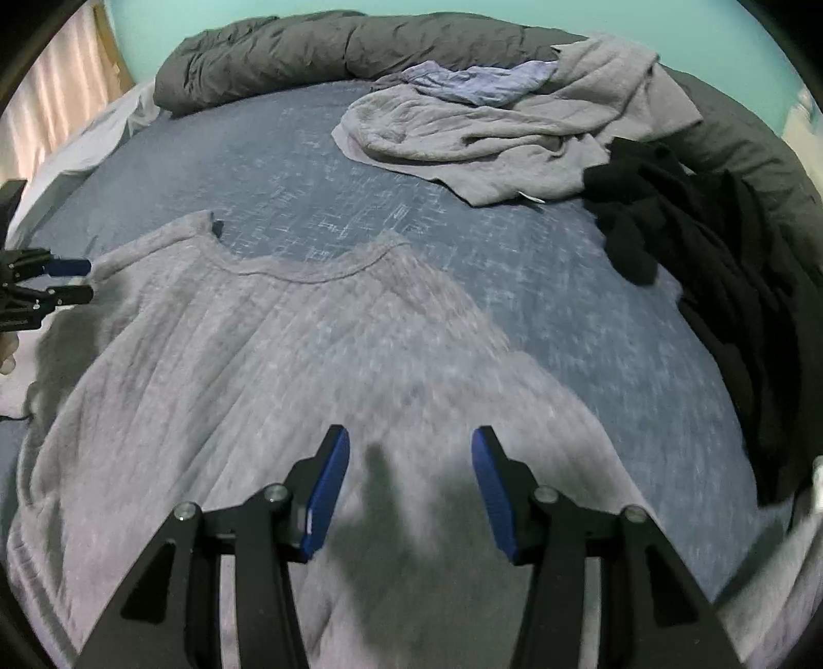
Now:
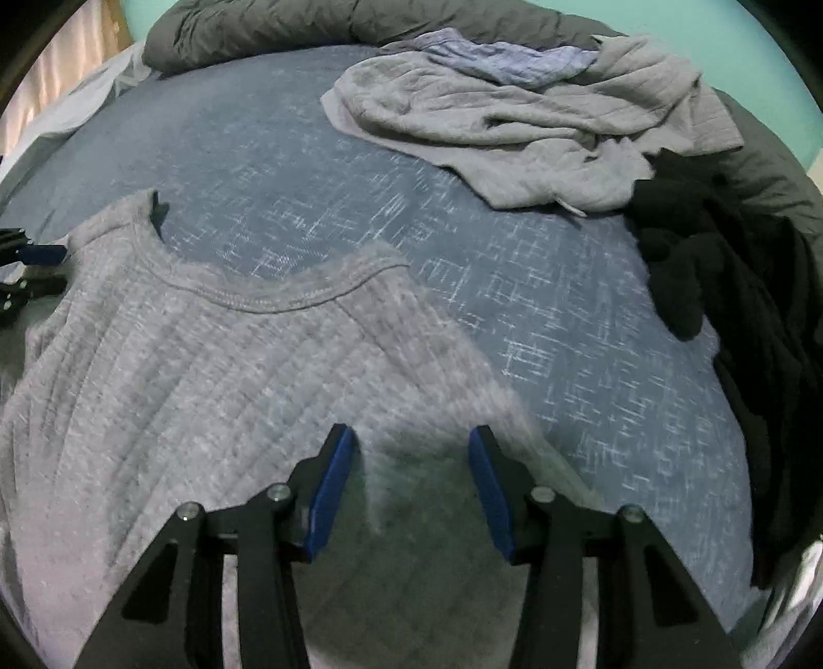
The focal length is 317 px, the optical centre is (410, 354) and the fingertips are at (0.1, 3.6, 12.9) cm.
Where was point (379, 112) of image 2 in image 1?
[381, 142]
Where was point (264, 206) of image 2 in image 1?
[304, 219]
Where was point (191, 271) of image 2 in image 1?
[257, 262]
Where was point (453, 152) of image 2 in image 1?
[440, 168]
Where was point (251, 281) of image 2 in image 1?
[305, 264]
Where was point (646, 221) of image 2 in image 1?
[600, 198]
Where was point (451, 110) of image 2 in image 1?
[437, 134]
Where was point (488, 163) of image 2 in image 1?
[468, 173]
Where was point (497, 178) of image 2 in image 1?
[473, 184]
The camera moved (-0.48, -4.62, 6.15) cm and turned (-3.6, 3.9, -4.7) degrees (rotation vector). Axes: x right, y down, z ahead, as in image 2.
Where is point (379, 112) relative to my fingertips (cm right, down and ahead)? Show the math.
In image 1: (381, 142)
Lens distortion: too large to triangulate
Depth by eye ≈ 20.0 cm
Right of the camera ≈ -2.5 cm
Down from the camera ≈ -19.5 cm
From the fingertips = (right, down, depth) − fingertips = (-2.5, -19.5, 20.0) − (0.1, 3.6, 12.9) = (-2.6, -23.1, 7.1) cm
Would closing now pinch that exact spot? no
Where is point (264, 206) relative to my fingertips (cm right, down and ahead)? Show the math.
In image 1: (304, 219)
Lens distortion: too large to triangulate
Depth by eye ≈ 17.0 cm
Right of the camera ≈ -9.3 cm
Down from the camera ≈ -9.4 cm
From the fingertips = (right, down, depth) − fingertips = (-9.3, -9.4, 17.0) − (0.1, 3.6, 12.9) = (-9.4, -13.0, 4.1) cm
Would closing now pinch that exact spot? no
